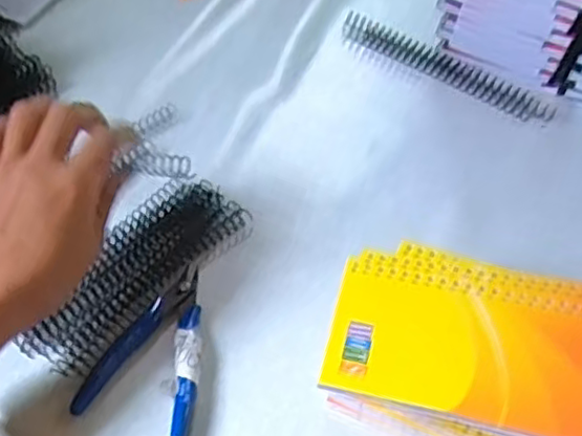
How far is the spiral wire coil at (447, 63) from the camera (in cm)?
53.9
